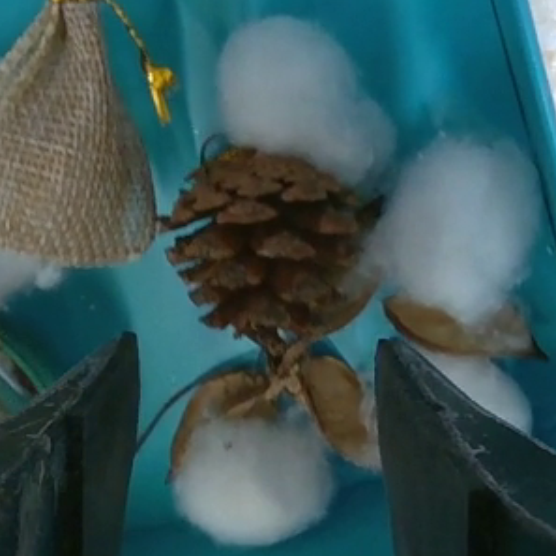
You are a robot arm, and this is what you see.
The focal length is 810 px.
How far should the jaws open to grab the pine cone? Tell me briefly. 42 mm
What depth does the camera see the pine cone at? Answer in a sentence. The pine cone sits about 152 mm away.
